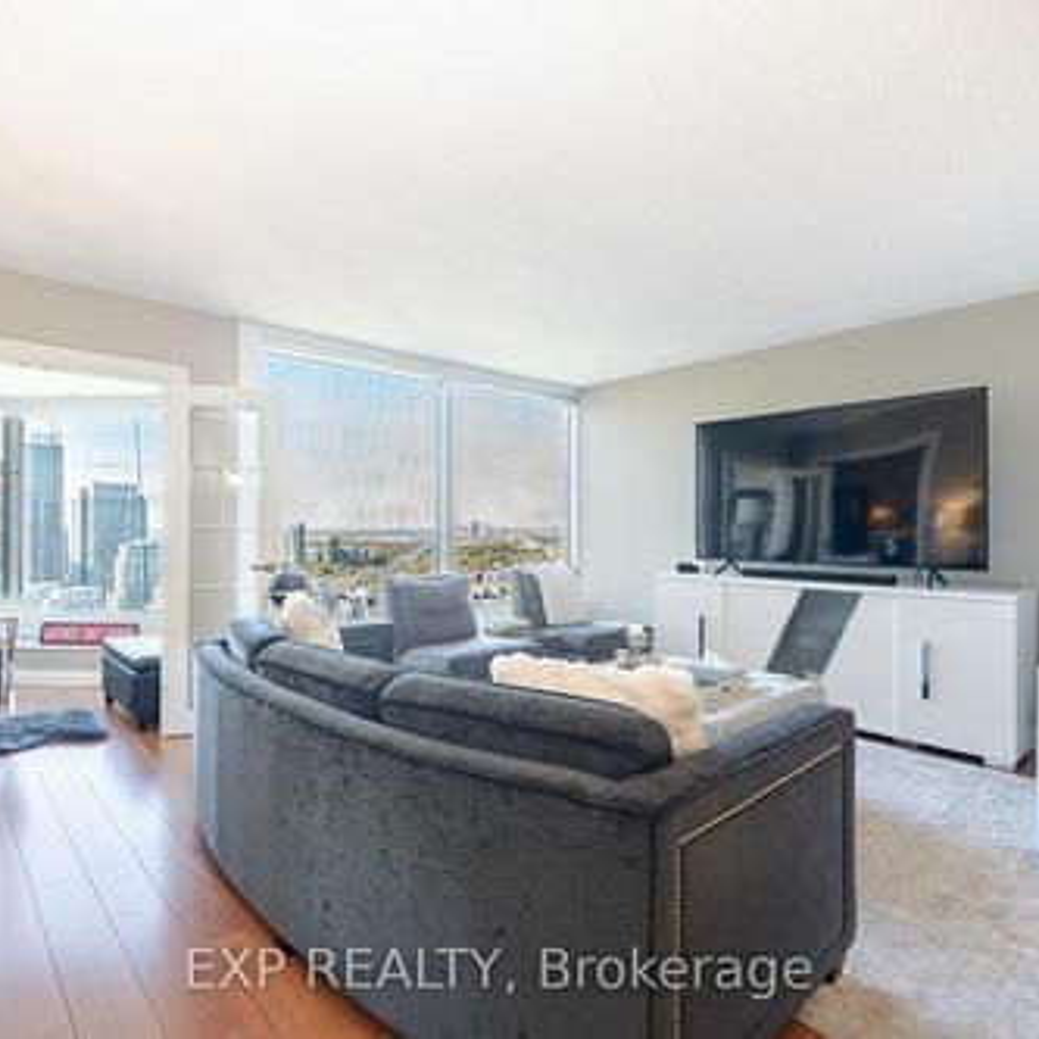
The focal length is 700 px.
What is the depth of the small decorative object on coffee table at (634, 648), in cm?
346.3
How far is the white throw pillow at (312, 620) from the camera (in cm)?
271.1
